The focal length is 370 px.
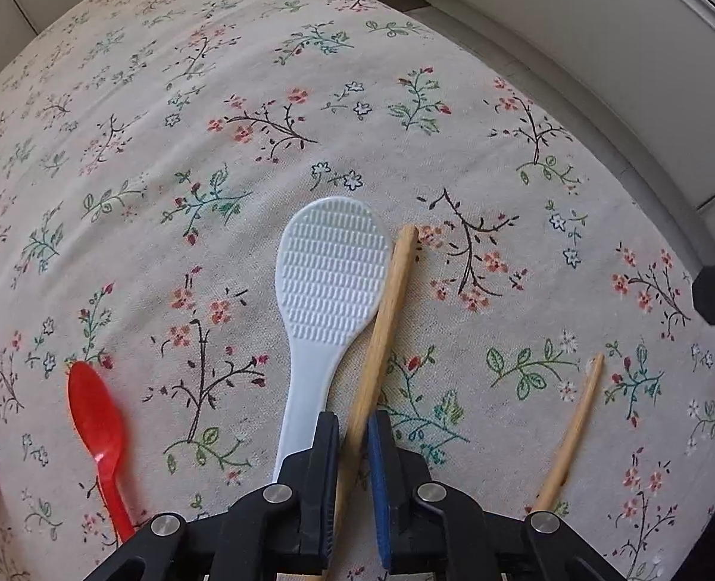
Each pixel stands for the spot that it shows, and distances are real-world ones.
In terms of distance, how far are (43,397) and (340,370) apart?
0.150 metres

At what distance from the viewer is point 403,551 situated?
6.2 centimetres

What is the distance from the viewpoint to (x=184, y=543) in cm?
5.8

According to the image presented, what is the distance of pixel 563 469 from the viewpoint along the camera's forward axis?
0.393 feet

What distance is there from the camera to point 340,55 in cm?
18.5

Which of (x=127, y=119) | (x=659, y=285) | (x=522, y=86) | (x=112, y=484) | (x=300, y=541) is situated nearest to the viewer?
(x=300, y=541)

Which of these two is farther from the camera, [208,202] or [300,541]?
[208,202]

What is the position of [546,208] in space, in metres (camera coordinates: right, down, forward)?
(0.090, -0.041, 0.156)

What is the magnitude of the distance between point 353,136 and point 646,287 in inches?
6.52

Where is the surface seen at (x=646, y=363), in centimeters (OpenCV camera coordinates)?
(13.9, 3.1, 13.4)

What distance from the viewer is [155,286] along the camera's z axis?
0.143 m

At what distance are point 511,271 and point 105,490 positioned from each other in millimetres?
195

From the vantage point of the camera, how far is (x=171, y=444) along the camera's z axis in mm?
123

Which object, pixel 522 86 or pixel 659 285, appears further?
pixel 522 86

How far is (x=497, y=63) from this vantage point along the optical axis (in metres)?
0.640

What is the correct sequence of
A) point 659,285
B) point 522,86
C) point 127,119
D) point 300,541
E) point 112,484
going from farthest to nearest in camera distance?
point 522,86 > point 127,119 > point 659,285 > point 112,484 > point 300,541

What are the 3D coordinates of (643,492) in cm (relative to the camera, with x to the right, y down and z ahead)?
(13.8, 9.1, 11.4)

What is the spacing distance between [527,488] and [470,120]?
174mm

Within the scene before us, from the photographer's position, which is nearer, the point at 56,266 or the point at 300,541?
the point at 300,541

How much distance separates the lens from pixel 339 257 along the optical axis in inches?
5.68

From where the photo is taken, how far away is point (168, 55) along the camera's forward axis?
0.657ft

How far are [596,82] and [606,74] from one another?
0.034 m

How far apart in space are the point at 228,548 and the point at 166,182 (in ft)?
0.533
